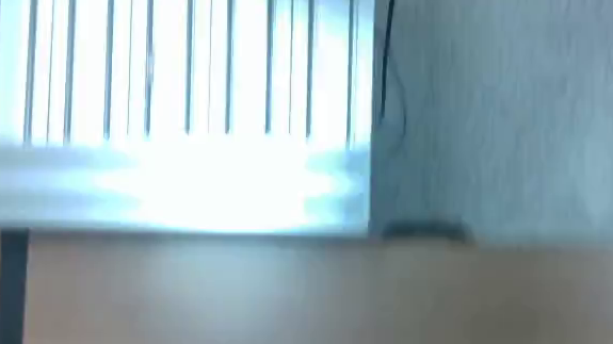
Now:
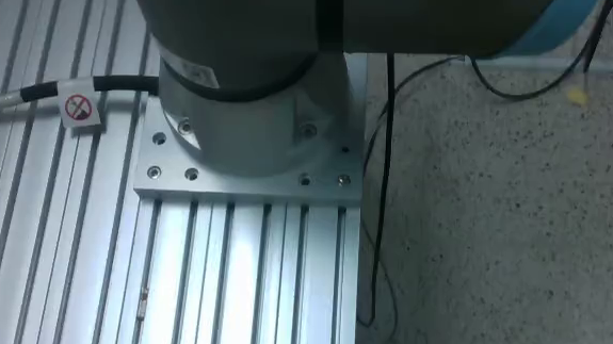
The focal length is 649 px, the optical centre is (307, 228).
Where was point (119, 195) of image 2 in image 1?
out of view
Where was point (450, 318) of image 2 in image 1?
[461, 118]
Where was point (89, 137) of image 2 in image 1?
out of view
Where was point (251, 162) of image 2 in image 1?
out of view
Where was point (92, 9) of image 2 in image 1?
out of view
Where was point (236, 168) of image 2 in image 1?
out of view
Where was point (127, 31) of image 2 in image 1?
out of view
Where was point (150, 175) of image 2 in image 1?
out of view
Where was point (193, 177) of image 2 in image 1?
out of view
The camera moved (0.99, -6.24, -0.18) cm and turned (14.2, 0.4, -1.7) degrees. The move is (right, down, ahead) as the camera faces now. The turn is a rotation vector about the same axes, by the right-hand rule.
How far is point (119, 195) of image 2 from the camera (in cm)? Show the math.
In image 1: out of view, so can't triangulate
Depth by eye ≈ 53.0 cm
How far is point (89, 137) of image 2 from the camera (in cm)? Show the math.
In image 1: out of view, so can't triangulate
Depth by eye ≈ 54.8 cm
